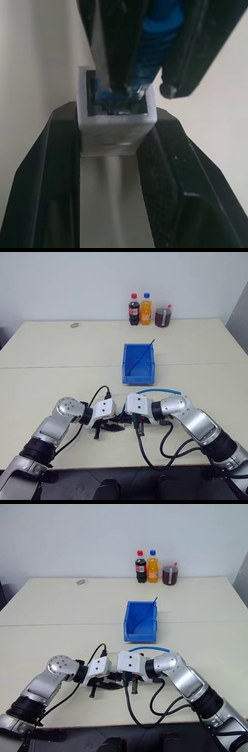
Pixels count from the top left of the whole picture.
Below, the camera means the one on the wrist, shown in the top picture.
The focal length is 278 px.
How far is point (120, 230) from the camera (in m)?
0.087
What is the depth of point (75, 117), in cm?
7.8
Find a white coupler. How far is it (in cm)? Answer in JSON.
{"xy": [115, 126], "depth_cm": 7.4}
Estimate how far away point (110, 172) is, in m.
0.094
